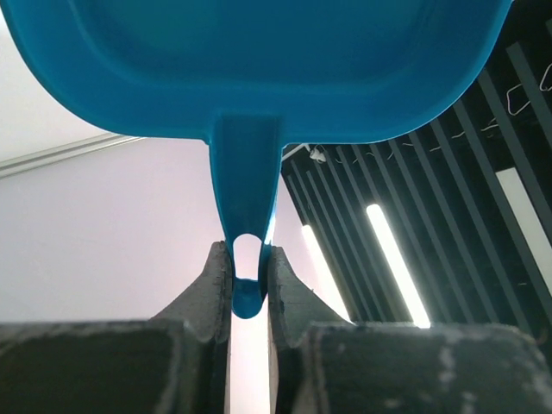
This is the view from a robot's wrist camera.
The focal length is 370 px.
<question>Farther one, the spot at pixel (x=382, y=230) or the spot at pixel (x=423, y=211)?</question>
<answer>spot at pixel (x=382, y=230)</answer>
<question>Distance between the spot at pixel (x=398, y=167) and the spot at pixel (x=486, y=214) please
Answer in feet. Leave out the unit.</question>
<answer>1.9</answer>
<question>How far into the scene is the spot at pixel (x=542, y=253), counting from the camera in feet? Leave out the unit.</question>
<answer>5.4</answer>
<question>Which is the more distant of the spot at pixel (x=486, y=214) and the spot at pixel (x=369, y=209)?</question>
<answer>spot at pixel (x=369, y=209)</answer>
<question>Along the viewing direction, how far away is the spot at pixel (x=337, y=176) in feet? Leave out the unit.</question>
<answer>8.8</answer>
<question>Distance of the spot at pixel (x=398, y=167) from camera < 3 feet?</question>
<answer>No</answer>
